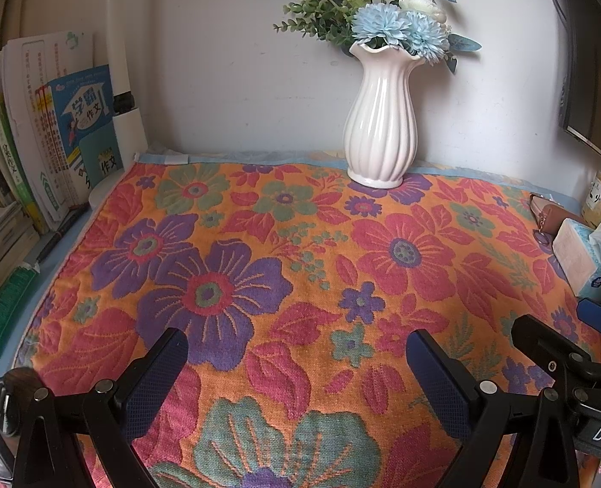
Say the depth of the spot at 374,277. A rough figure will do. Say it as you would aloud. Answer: one hundred ninety millimetres
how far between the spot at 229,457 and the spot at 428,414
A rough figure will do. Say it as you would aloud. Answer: one hundred six millimetres
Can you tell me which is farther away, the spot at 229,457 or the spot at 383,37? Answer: the spot at 383,37
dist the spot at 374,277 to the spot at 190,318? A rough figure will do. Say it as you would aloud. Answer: one hundred thirty-four millimetres
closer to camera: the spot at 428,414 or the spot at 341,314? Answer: the spot at 428,414
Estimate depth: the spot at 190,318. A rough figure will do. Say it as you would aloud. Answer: one hundred fifty-six millimetres
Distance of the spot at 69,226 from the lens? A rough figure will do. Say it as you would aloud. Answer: two hundred sixty-one millimetres
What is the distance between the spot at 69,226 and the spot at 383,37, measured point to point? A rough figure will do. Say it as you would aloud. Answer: four hundred forty-three millimetres
